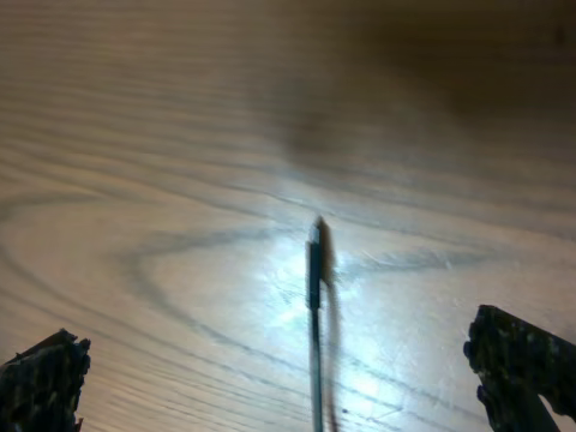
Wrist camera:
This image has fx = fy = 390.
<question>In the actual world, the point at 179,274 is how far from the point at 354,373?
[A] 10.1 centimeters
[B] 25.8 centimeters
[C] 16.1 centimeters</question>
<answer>A</answer>
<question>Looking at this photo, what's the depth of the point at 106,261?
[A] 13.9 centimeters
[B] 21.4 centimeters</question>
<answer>B</answer>
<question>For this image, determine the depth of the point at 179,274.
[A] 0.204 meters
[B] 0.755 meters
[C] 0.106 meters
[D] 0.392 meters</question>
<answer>A</answer>
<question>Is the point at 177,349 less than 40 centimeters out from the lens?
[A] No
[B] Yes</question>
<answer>B</answer>
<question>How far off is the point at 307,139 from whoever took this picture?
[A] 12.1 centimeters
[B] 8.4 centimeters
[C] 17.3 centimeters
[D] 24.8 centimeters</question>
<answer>C</answer>
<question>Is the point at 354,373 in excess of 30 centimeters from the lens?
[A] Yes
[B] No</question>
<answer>B</answer>
